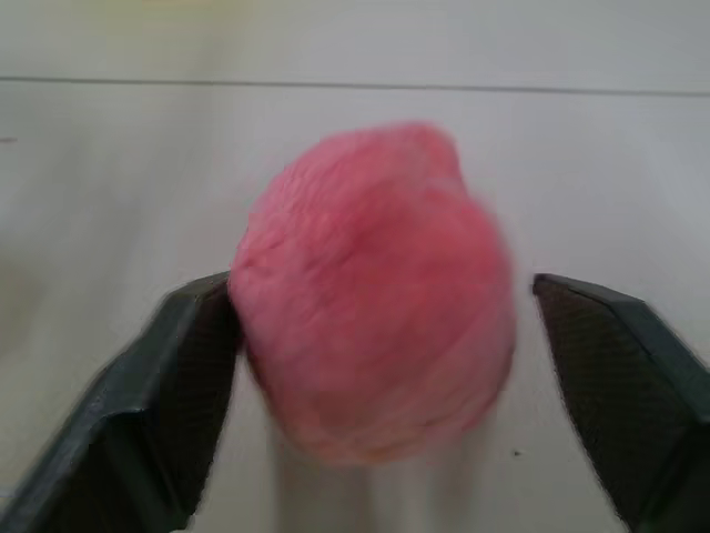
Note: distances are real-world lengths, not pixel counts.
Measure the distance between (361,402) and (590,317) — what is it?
4.4 cm

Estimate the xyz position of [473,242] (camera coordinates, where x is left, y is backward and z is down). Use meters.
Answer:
(-0.023, -0.080, -0.004)

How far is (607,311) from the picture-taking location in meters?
0.07

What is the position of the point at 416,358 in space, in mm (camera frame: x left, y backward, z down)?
(-11, -70, 15)

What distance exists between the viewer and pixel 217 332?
0.257 ft

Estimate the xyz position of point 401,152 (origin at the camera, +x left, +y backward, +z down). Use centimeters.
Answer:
(-1.0, -8.4, -2.2)

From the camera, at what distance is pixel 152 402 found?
2.31 inches

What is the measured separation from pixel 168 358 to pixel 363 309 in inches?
1.18

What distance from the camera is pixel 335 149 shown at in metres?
0.08

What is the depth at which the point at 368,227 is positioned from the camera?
0.240ft

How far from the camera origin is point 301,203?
0.08m

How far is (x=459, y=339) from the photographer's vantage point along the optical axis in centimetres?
7.4

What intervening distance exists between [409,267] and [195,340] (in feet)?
0.12

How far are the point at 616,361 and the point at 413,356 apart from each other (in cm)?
3.3

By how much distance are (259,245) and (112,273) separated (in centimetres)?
7.6

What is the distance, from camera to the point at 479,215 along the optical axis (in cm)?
8.9

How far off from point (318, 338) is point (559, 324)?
0.170 feet

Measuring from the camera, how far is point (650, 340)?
0.216 feet
